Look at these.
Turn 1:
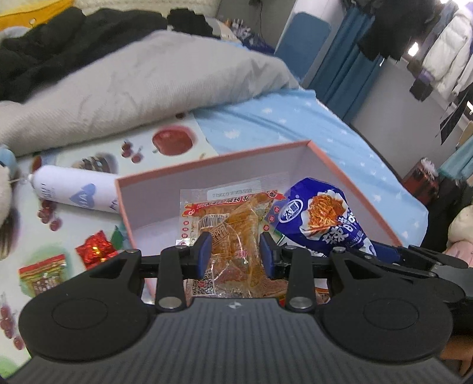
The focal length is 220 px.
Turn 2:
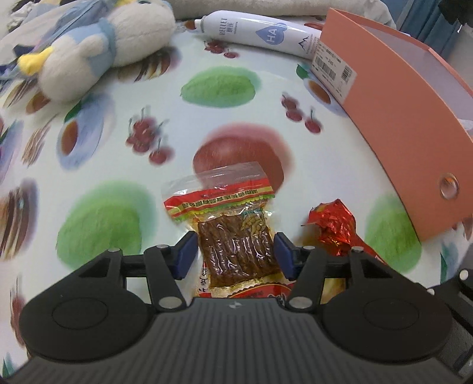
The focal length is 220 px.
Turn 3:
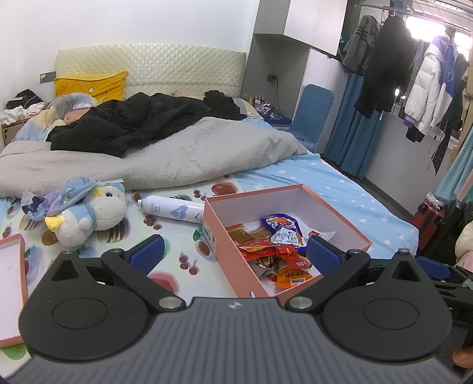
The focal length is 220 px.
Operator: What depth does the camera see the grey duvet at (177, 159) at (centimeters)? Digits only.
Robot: 78.7
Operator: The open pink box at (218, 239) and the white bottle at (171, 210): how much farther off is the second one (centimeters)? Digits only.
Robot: 9.9
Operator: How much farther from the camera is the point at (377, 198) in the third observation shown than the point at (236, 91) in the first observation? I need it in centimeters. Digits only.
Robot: 153.6
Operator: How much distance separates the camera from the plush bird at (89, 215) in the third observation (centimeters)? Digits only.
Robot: 46.0
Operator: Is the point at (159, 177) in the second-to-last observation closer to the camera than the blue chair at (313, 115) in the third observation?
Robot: yep
